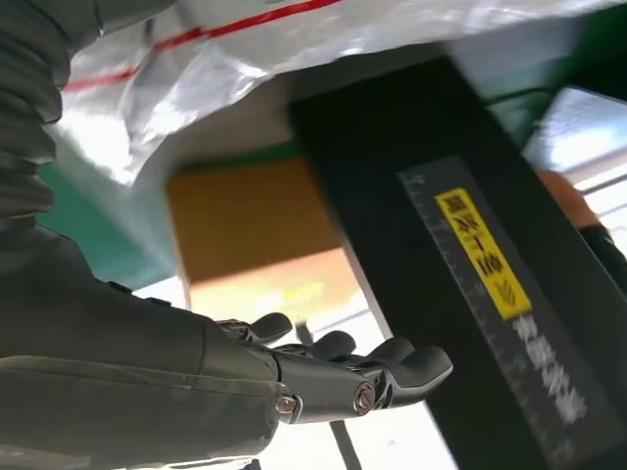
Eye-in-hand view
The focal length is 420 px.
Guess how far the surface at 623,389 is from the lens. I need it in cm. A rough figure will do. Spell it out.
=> Twenty-one centimetres.
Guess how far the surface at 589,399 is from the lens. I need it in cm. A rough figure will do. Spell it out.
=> Twenty-one centimetres.
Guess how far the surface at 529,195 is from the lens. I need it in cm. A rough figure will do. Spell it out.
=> Twenty-six centimetres.
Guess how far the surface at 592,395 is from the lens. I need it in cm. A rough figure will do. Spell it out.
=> Twenty-one centimetres.
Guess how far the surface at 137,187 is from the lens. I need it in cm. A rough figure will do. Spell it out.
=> Thirty-three centimetres.
